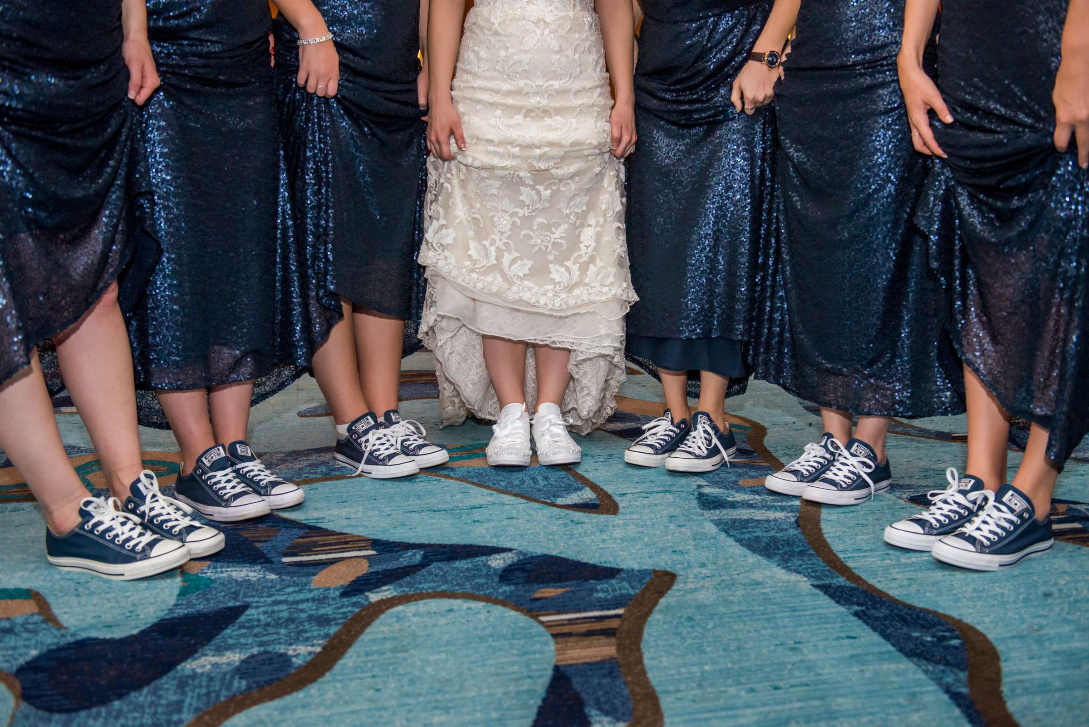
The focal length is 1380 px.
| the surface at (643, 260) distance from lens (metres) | 2.91 |
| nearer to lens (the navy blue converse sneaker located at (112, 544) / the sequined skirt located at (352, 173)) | navy blue converse sneaker |
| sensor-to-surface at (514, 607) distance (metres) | 2.16 |
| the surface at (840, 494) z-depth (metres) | 2.60 |
